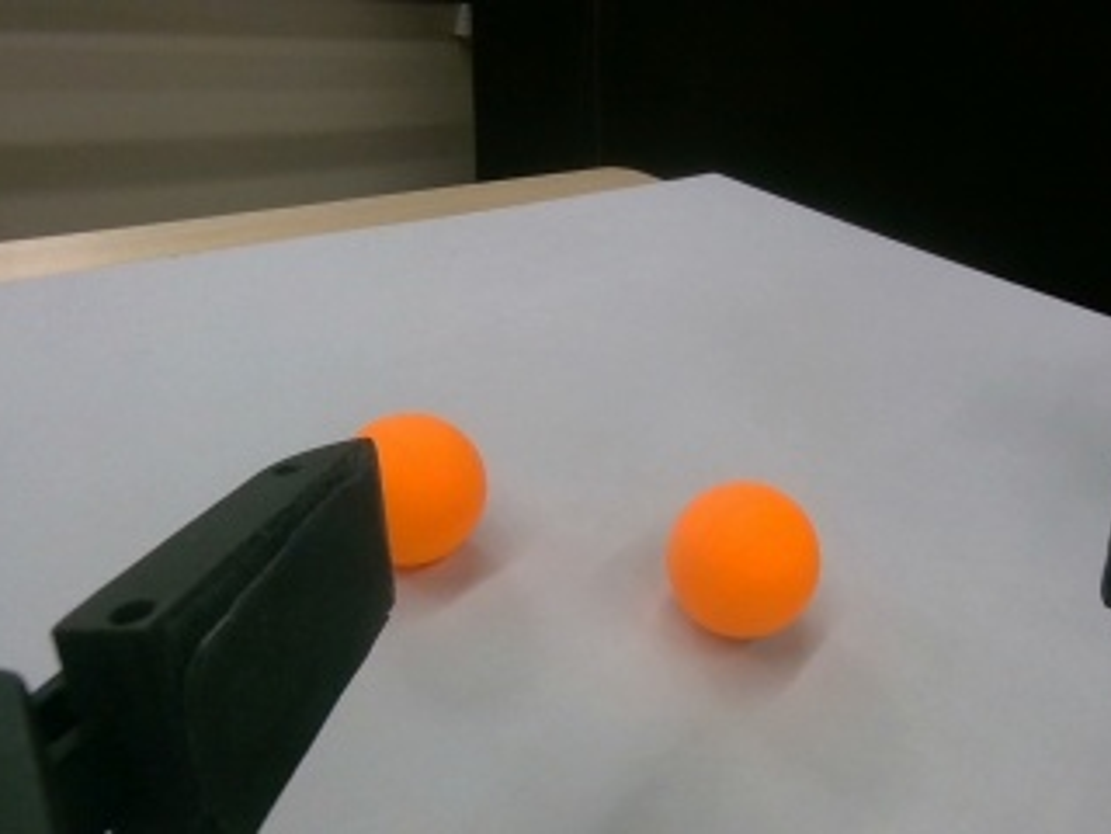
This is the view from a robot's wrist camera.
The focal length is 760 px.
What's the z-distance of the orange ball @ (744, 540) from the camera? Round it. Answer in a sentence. The camera sees the orange ball @ (744, 540) at a depth of 7 inches.
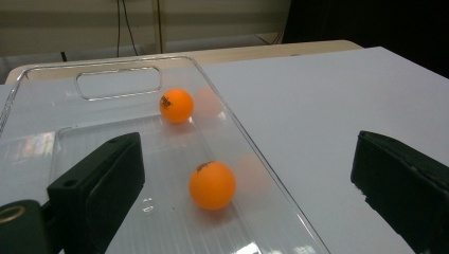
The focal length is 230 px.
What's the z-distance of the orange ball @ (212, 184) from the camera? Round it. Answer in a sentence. The camera sees the orange ball @ (212, 184) at a depth of 7 inches.
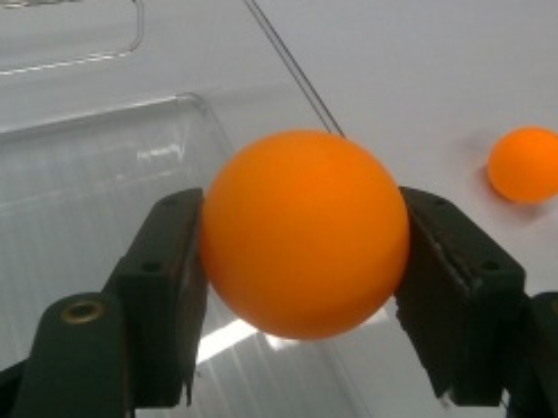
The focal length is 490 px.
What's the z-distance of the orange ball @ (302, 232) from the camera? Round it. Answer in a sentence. The camera sees the orange ball @ (302, 232) at a depth of 3 inches.
